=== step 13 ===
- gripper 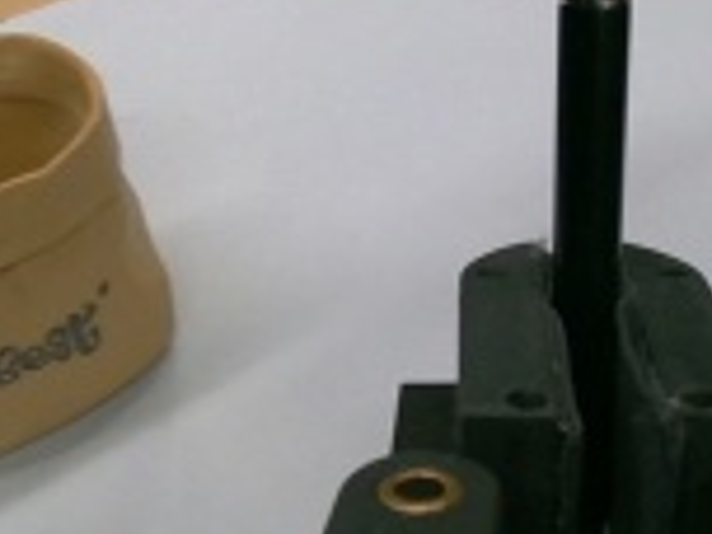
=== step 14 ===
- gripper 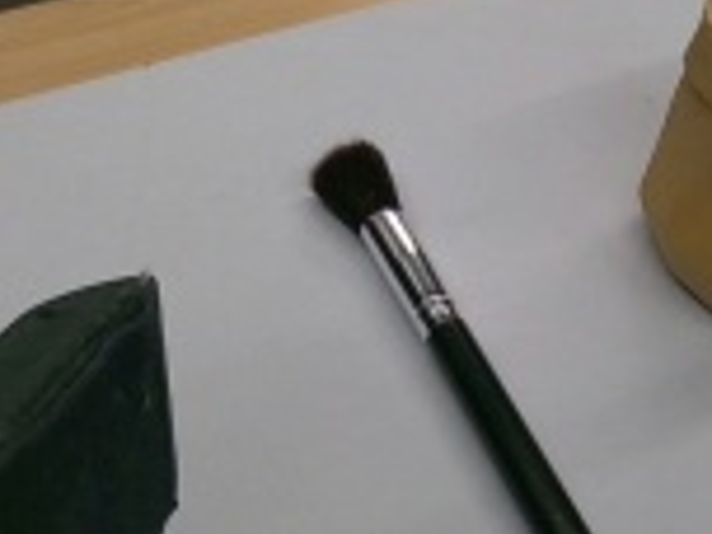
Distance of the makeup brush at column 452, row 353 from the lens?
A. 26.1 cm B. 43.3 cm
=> A. 26.1 cm
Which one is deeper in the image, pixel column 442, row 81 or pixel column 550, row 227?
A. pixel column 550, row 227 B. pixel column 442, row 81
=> B. pixel column 442, row 81
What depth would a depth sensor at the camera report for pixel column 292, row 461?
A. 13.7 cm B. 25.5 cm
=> B. 25.5 cm
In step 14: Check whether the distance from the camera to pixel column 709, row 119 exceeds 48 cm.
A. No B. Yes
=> A. No
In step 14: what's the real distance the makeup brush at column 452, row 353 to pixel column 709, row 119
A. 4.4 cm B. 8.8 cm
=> B. 8.8 cm
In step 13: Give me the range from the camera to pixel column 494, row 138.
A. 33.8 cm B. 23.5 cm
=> A. 33.8 cm
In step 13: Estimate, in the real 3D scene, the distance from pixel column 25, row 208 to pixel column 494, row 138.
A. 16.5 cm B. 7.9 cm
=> A. 16.5 cm
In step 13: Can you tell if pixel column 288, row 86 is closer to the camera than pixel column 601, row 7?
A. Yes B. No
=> B. No
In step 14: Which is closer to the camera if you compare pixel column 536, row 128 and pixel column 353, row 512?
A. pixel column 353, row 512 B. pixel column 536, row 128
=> A. pixel column 353, row 512
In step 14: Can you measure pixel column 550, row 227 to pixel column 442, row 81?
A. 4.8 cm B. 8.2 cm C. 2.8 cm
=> B. 8.2 cm
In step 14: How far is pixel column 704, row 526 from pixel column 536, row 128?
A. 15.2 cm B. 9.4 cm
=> A. 15.2 cm
